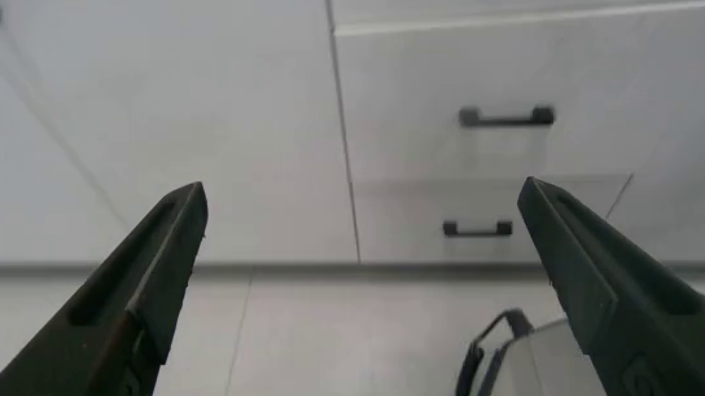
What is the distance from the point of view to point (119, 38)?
464 mm

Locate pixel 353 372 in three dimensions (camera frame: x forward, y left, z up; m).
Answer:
(0.725, -0.001, -0.304)

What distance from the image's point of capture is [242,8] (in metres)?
0.442

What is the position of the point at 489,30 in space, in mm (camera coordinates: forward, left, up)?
(456, -143, 176)

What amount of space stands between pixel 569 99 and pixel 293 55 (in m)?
0.326

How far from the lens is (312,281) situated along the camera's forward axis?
2.756 ft

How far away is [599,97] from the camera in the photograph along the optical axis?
0.508 metres

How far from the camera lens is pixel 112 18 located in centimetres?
44.8

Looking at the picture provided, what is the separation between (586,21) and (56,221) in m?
0.832

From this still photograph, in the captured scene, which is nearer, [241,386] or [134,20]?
[134,20]

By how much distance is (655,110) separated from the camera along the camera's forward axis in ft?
1.700

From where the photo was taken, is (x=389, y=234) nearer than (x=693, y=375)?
No

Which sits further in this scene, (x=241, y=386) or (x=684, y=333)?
(x=241, y=386)

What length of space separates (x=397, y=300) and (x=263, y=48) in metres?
0.524

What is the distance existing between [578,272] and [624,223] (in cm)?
67.7

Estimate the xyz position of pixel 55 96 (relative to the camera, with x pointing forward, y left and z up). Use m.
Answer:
(0.520, 0.375, 0.129)

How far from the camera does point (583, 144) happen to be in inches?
22.00

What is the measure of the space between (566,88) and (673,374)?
1.623ft

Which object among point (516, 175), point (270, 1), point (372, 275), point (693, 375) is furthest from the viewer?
point (372, 275)

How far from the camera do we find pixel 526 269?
0.826 meters

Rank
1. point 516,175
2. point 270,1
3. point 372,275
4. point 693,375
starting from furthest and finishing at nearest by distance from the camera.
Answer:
1. point 372,275
2. point 516,175
3. point 270,1
4. point 693,375

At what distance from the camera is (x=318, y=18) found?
0.450 m

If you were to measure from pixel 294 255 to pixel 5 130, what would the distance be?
0.472 meters
